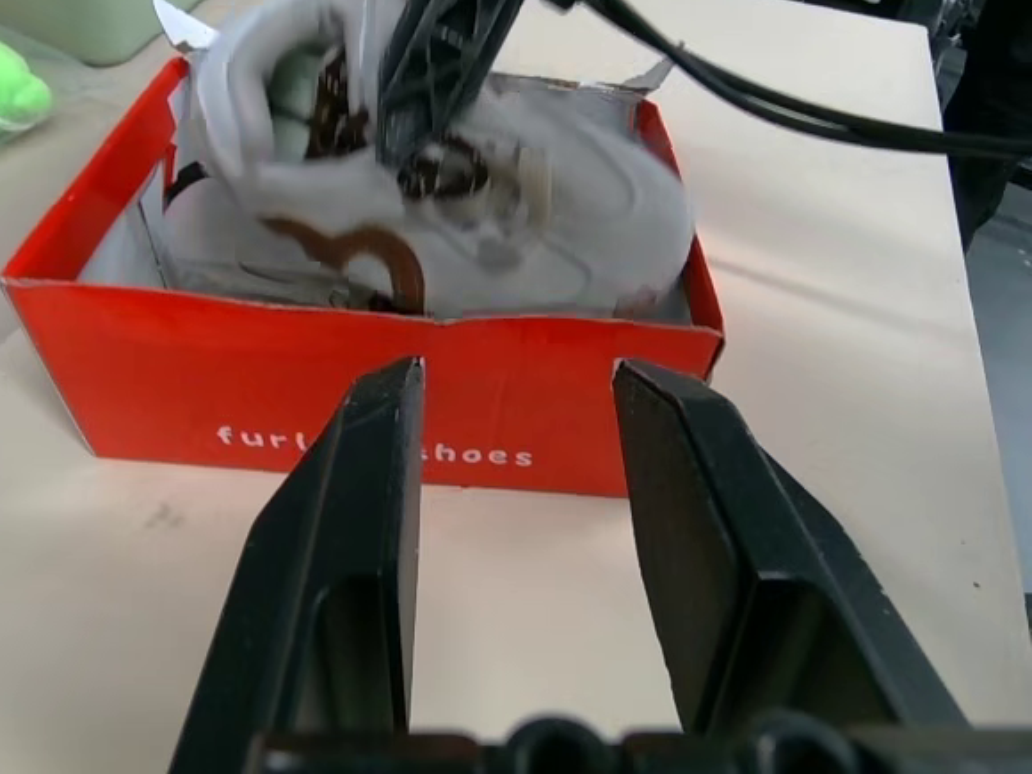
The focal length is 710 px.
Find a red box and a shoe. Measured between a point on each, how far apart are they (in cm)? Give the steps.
Red box: at (168, 374), depth ≈ 21.4 cm
Shoe: at (540, 212), depth ≈ 20.1 cm
Gap across the image ≈ 12.1 cm
Depth gap = 21.4 - 20.1 = 1.3 cm
Straight-line distance = √(gap across the image² + depth gap²) = √(12.1² + 1.3²) = 12.2 cm
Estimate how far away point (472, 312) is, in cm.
20.8
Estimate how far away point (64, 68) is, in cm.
44.6
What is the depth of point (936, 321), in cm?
33.1
